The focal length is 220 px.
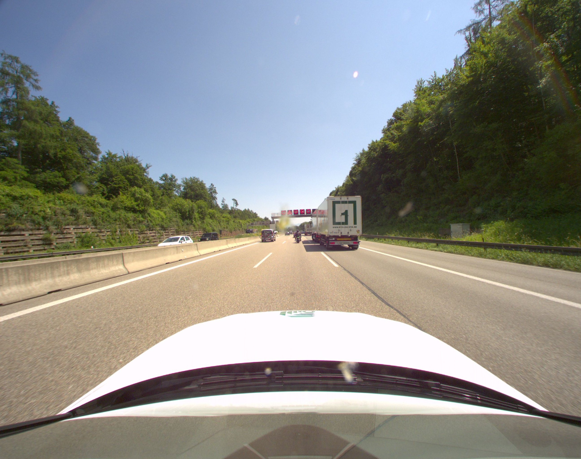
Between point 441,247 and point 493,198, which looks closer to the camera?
point 441,247

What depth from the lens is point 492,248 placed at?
36.2ft

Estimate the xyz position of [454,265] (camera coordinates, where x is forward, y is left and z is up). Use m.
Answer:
(8.55, -6.28, -1.47)

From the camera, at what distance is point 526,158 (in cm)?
1542

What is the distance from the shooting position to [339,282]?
6.22 metres

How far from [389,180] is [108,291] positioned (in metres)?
52.8

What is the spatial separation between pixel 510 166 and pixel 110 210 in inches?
2160

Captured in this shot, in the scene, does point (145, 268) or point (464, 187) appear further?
point (464, 187)

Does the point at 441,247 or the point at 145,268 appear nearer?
the point at 145,268

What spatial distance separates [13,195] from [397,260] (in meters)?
38.2

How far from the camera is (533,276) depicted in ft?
21.4

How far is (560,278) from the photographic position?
617 cm

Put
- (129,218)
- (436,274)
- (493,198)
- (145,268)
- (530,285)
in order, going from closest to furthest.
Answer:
(530,285) → (436,274) → (145,268) → (493,198) → (129,218)

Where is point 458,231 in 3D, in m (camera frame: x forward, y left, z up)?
(17.06, -12.86, -0.24)

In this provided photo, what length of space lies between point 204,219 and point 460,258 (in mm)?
73271

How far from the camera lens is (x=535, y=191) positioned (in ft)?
51.9

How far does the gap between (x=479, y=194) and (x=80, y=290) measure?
30053mm

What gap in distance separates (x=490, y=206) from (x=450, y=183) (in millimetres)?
11141

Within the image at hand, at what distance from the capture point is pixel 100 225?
107 feet

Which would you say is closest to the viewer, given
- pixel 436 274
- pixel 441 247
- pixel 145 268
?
pixel 436 274

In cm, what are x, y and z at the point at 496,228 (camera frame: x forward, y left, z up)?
(1430, -1328, -4)

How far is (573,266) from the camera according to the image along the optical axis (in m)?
7.45

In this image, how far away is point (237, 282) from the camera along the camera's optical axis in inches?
250
